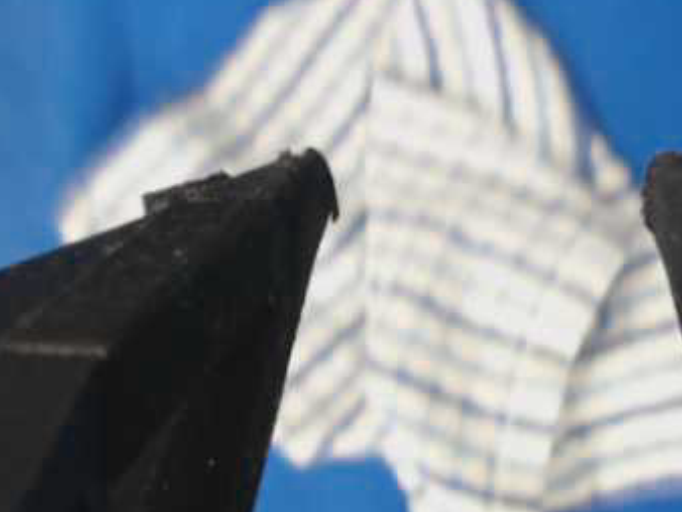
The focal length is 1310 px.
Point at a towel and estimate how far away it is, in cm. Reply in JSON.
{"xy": [473, 242], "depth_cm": 46.5}
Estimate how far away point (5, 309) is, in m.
0.097
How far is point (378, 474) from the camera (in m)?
0.463
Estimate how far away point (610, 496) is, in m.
0.461
